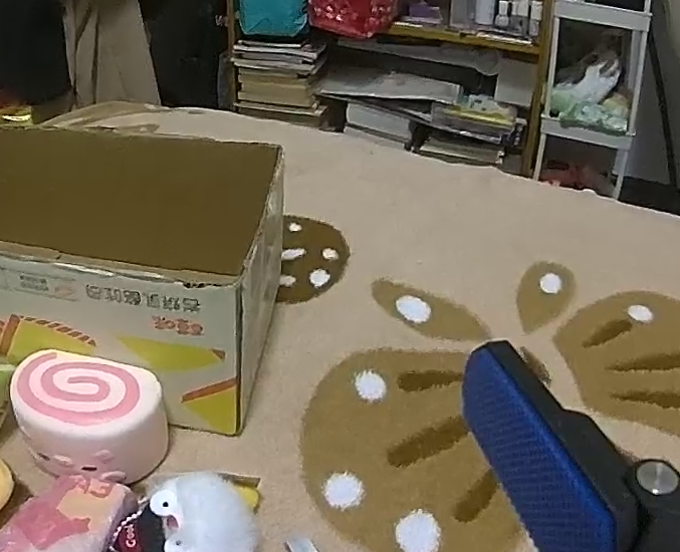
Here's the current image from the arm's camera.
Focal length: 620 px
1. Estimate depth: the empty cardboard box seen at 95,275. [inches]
10.8 in
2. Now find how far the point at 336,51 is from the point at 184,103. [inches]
14.9 in
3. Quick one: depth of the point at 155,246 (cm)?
43.7 cm
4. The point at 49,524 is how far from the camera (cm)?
25.5 cm
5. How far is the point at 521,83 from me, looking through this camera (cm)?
123.4 cm
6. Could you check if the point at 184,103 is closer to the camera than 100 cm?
no
